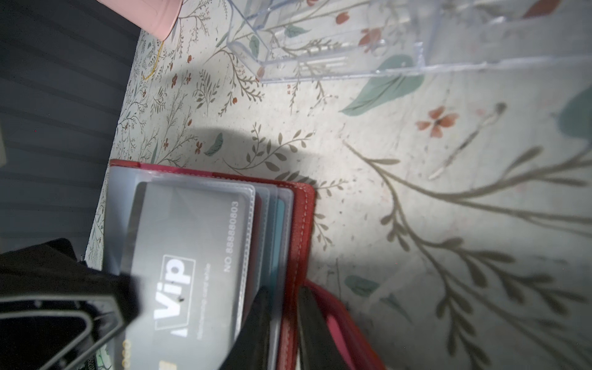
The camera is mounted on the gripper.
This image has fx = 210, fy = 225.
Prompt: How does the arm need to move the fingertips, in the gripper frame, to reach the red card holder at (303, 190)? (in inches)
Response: right by 0.3in / up by 1.6in / forward by 1.0in

